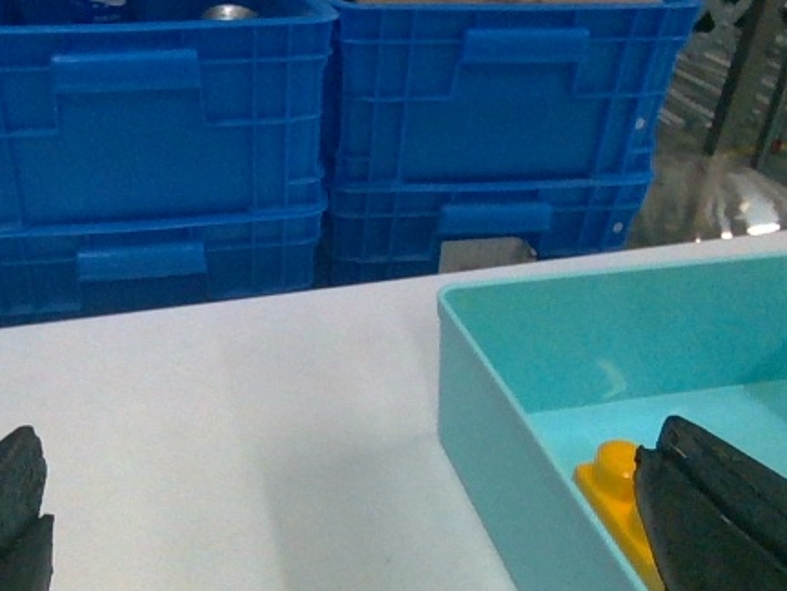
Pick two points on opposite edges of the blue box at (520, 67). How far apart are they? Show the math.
Real size ≈ 30.4 cm
Opposite edges: (335, 74), (672, 62)
Size in pixels = √((672 - 335)² + (74 - 62)²) = 337 px
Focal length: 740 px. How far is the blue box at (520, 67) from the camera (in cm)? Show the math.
Depth = focal length × real size / size in pixels = 740 × 30.4 / 337 = 66.8 cm
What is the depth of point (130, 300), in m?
0.63
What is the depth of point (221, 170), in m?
0.59
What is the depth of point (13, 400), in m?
0.49
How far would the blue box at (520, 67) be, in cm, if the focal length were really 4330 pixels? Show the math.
Depth = focal length × real size / size in pixels = 4330 × 30.4 / 337 = 390.6 cm
